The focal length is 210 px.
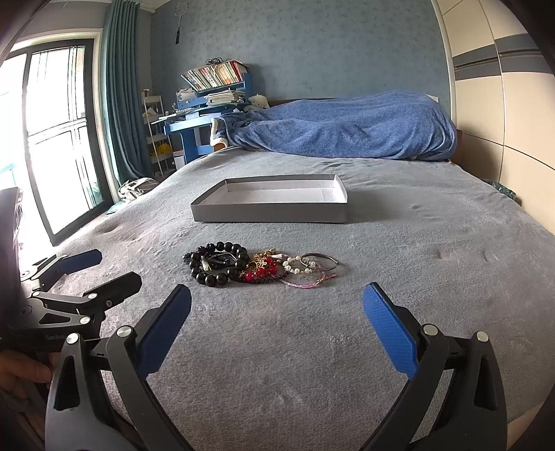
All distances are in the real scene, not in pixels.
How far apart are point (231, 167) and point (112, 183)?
167.8 centimetres

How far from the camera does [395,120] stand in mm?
862

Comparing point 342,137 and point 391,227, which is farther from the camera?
point 342,137

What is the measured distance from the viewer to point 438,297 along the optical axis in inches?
6.97

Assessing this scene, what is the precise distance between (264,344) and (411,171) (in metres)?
0.78

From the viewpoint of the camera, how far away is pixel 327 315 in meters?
0.19

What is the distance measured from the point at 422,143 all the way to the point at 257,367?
1071 millimetres

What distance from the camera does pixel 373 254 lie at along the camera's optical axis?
26.8 cm

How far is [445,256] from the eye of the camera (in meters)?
0.24

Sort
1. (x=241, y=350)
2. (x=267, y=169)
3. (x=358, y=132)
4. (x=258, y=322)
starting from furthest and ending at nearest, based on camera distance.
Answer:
(x=358, y=132) → (x=267, y=169) → (x=258, y=322) → (x=241, y=350)

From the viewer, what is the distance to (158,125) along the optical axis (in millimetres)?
1889

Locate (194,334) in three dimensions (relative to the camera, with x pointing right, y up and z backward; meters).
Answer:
(-0.077, -0.102, -0.177)

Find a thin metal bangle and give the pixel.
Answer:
[321,260]

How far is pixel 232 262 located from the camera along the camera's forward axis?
11.21 inches

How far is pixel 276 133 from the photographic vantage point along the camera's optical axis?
110.4 cm

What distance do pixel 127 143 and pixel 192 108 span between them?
30.13 inches

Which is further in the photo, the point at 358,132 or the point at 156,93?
the point at 156,93

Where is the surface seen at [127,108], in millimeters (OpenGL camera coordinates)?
(-1479, 1200, -1515)
